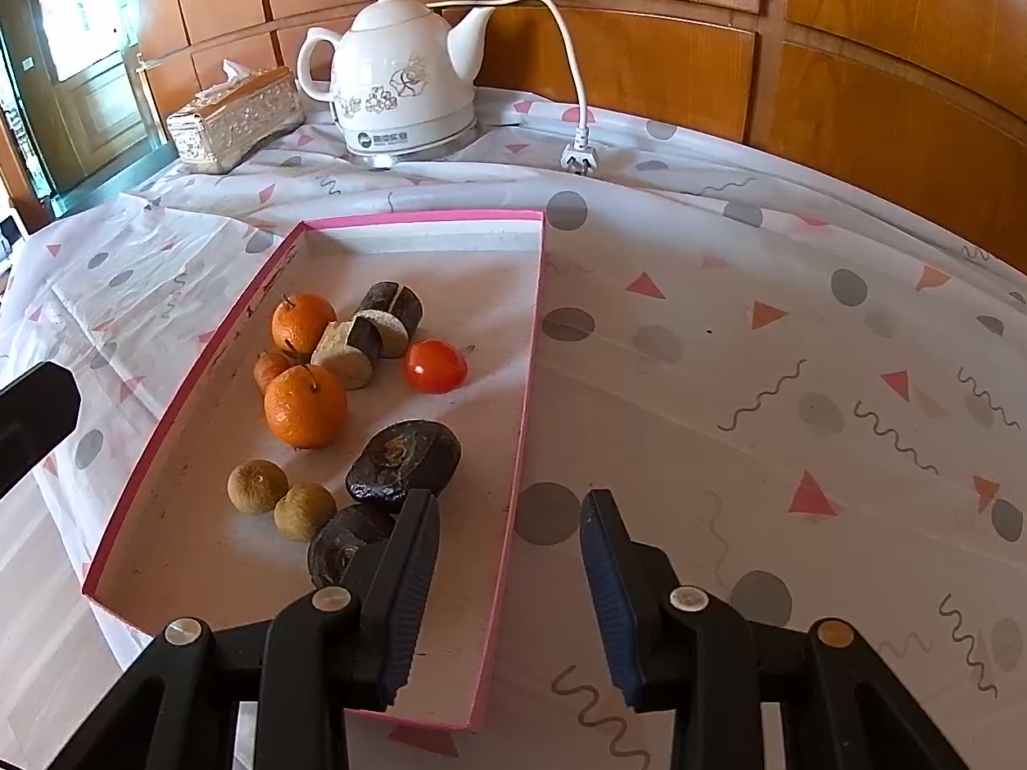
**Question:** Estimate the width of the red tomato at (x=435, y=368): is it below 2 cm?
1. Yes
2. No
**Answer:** 2.

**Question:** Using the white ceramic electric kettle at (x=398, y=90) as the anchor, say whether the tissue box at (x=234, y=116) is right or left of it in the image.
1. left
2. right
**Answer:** 1.

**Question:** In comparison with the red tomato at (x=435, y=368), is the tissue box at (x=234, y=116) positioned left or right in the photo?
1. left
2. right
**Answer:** 1.

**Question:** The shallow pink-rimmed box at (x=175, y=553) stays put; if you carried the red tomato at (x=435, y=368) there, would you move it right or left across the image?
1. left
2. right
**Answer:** 1.

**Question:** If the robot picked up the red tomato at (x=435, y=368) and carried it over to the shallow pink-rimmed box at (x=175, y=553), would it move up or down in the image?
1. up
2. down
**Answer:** 2.

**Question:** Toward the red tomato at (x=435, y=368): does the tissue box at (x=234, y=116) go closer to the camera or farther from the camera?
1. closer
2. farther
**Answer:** 1.

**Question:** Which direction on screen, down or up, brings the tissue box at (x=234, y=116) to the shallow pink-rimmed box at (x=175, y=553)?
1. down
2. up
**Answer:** 1.

